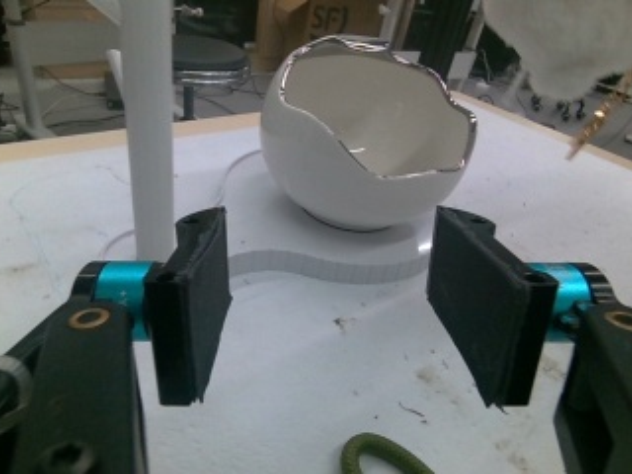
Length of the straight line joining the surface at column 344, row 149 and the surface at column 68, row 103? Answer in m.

2.225 metres

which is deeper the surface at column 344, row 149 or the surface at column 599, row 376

the surface at column 344, row 149

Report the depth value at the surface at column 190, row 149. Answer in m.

0.373 metres

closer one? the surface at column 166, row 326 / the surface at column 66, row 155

the surface at column 166, row 326

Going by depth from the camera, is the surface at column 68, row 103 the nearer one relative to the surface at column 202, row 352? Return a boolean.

false

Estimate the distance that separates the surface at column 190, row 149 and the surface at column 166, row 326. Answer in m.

0.324 metres

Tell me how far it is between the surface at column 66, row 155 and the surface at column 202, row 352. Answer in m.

0.318 metres

